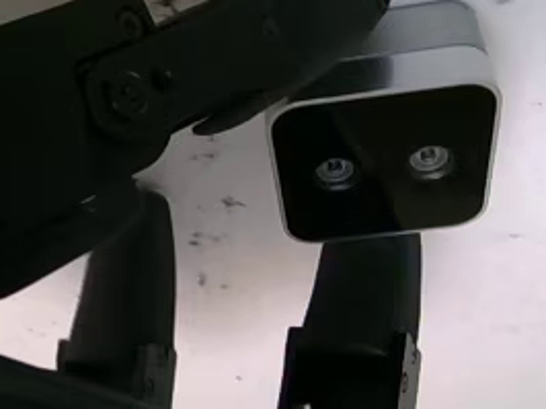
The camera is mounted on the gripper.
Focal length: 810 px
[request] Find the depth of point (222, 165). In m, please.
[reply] 0.197 m
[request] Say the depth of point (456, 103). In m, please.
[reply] 0.133 m
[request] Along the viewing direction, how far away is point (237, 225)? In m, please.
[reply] 0.221 m
